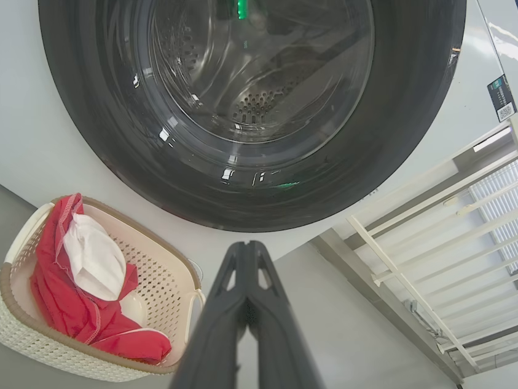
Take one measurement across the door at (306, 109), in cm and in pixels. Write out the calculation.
Actual span ~ 47.6 cm
Opposite edges: (67, 109), (439, 109)
Span in pixels = 439 - 67 = 372 px
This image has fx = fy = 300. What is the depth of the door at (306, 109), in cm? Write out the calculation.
Distance = focal length * actual span / span in pixels = 300 * 47.6 / 372 = 38.4 cm
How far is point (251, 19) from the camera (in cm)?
39.0
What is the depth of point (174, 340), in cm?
47.1
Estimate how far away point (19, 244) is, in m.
0.36
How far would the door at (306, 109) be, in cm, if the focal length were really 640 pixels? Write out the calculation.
Distance = focal length * actual span / span in pixels = 640 * 47.6 / 372 = 81.9 cm
